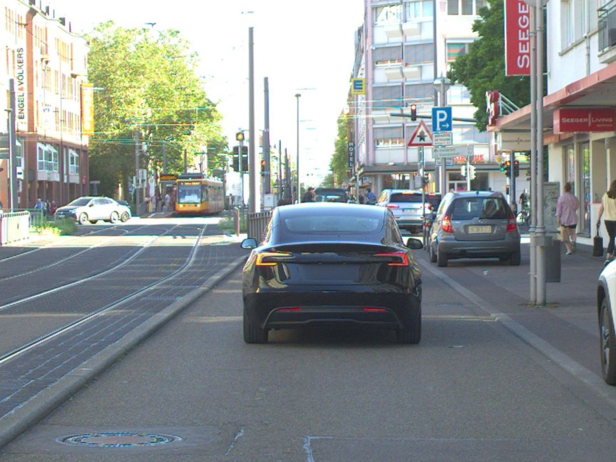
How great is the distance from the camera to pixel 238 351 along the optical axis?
61.0 feet

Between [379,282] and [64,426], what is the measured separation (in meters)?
6.48

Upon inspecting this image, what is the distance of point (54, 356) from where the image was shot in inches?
674

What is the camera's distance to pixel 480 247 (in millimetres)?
40087

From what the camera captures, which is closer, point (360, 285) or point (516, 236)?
point (360, 285)

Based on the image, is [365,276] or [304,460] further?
[365,276]

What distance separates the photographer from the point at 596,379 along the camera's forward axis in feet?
51.7

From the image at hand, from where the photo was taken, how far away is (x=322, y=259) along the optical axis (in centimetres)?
1867

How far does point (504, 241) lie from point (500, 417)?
1060 inches

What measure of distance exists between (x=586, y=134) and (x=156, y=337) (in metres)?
32.3

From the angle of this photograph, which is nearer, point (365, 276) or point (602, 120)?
point (365, 276)

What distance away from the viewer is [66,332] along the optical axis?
793 inches

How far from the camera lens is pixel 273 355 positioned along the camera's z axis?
59.1 feet

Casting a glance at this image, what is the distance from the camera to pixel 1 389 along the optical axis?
1410cm

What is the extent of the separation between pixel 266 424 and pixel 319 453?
1318 millimetres

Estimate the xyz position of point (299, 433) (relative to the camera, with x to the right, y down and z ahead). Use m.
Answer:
(-0.05, 1.28, 12.18)

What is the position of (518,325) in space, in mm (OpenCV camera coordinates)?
(2458, 1098, 22329)

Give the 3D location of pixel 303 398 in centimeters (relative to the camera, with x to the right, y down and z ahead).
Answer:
(-3, 123, 1420)

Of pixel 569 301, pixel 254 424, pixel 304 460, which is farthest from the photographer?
pixel 569 301

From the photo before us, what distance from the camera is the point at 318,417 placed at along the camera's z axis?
12983mm

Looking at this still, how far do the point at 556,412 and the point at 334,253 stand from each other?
540 centimetres

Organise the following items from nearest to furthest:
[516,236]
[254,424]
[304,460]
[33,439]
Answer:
[304,460] < [33,439] < [254,424] < [516,236]

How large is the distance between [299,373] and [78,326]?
5.37 metres
